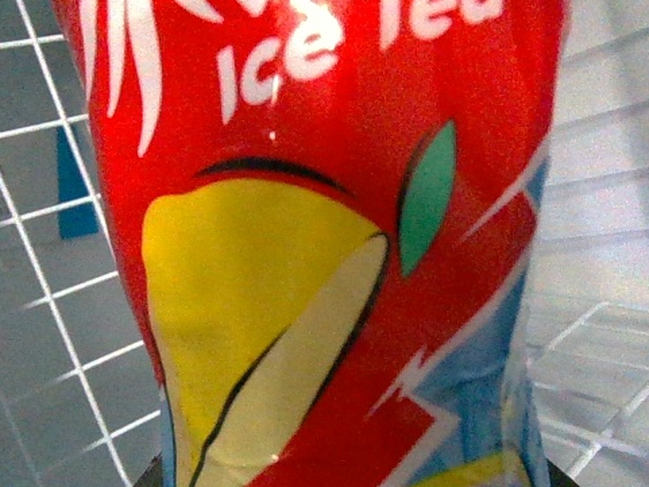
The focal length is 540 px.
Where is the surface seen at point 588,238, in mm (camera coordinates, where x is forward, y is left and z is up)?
(377, -180, 3)

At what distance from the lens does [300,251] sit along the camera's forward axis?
0.06 m

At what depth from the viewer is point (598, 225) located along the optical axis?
371 mm

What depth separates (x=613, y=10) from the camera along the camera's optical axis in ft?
1.11

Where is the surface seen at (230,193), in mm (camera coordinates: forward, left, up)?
(58, 10, 5)

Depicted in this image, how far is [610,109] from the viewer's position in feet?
1.15

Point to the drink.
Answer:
[320,274]

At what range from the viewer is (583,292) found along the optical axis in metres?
0.39

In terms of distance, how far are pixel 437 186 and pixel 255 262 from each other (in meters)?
0.02

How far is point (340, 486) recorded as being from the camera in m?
0.06

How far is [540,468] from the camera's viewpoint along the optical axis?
2.97 inches

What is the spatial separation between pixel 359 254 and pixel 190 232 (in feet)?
0.06

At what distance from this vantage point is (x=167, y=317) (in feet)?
0.20
